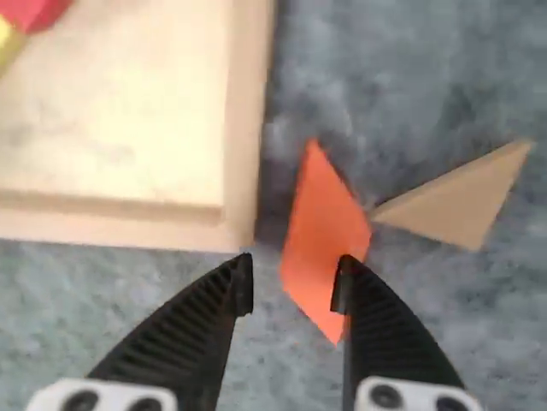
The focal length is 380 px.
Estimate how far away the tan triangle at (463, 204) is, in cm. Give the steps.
Real size ~ 2.5 cm
Endpoints: (447, 172), (482, 244)
Size in the image = sqrt((482 - 447)**2 + (244 - 172)**2) = 80 px
Distance = focal length * real size / size in the image = 380 * 2.5 / 80 = 11.9 cm
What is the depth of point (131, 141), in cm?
11.1
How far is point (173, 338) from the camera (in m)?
0.089
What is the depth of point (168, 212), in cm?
11.8
